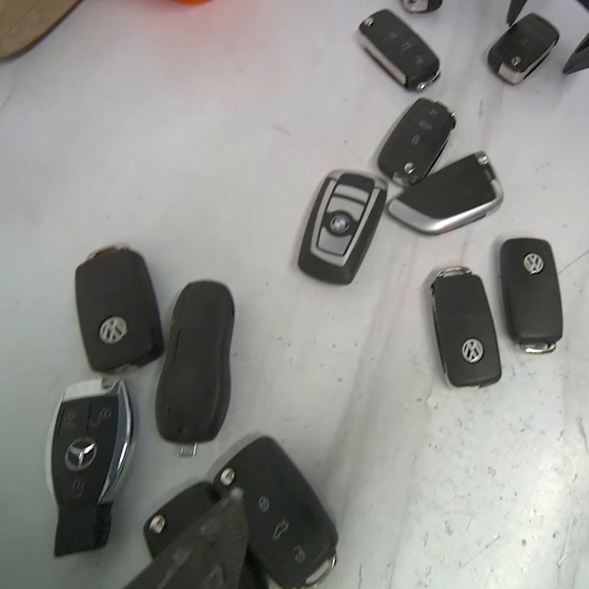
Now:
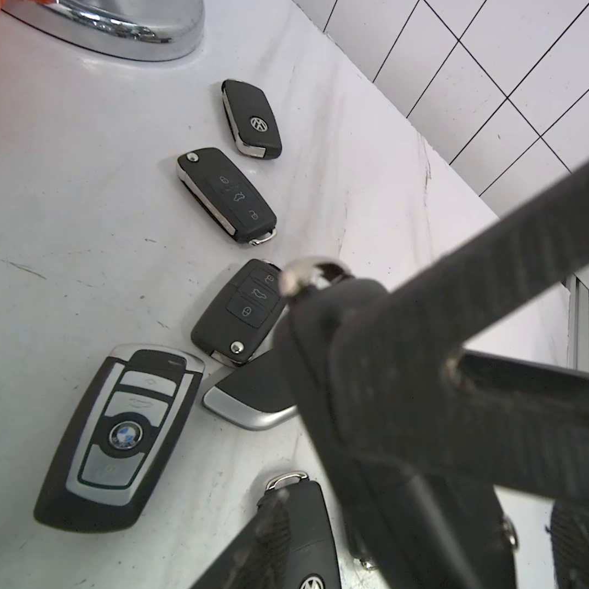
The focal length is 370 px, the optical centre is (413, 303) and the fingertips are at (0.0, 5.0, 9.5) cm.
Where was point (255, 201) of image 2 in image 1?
[419, 47]
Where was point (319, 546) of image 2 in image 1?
[479, 319]
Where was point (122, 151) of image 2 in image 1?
[325, 34]
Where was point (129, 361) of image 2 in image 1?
[339, 179]
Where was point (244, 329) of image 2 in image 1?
[414, 154]
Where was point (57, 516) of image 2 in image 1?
[309, 268]
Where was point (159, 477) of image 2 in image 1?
[363, 255]
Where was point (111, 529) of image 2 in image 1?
[338, 283]
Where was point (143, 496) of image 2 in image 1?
[354, 264]
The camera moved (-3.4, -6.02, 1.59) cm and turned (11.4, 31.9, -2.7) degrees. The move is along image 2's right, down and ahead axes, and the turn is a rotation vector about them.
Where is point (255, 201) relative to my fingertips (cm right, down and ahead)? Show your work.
In image 1: (419, 47)
Lens distortion: small, but non-square pixels can throw off triangulation
Depth ≈ 24.6 cm
Right of the camera ≈ -10.6 cm
Down from the camera ≈ -6.4 cm
Offset = (right, down, depth) − fingertips = (-10.6, -6.4, 24.6) − (0.0, 5.0, 9.5) = (-10.6, -11.4, 15.1) cm
Is that point where the fingertips would close? no
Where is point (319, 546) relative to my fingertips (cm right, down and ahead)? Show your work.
In image 1: (479, 319)
Lens distortion: small, but non-square pixels can throw off triangulation
Depth ≈ 17.8 cm
Right of the camera ≈ -4.6 cm
Down from the camera ≈ 11.0 cm
Offset = (right, down, depth) − fingertips = (-4.6, 11.0, 17.8) − (0.0, 5.0, 9.5) = (-4.6, 6.0, 8.3) cm
Is that point where the fingertips would close? no
